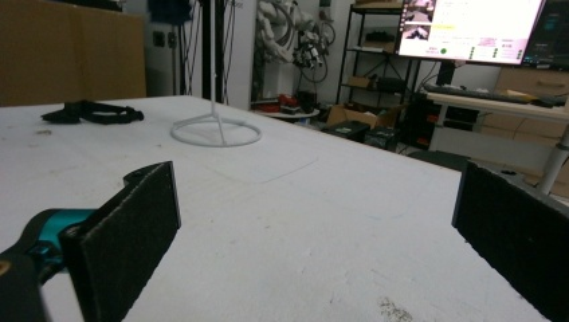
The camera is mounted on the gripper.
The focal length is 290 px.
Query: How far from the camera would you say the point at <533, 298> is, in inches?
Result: approximately 2.7 in
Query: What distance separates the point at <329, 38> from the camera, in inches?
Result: approximately 126.6 in
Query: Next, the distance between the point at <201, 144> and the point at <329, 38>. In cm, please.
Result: approximately 318.3 cm
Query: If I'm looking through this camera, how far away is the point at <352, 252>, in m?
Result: approximately 0.214 m
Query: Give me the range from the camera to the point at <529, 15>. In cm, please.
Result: approximately 131.9 cm
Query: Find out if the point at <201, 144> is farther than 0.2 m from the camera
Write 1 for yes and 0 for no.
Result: 1
